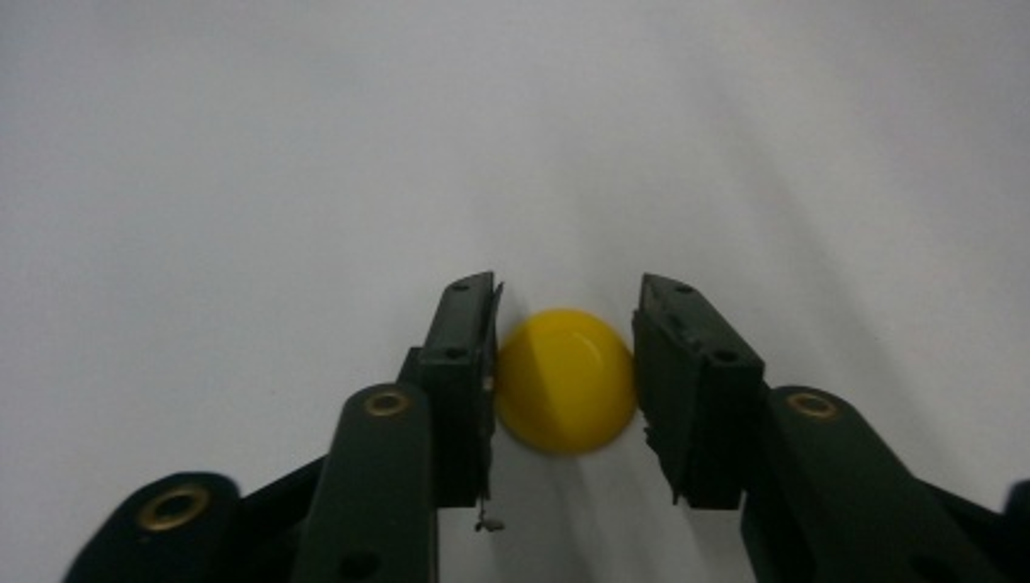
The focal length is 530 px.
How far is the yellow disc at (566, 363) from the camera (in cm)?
10.3
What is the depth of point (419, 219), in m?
0.12
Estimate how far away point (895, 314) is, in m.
0.12
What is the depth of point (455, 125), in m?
0.14
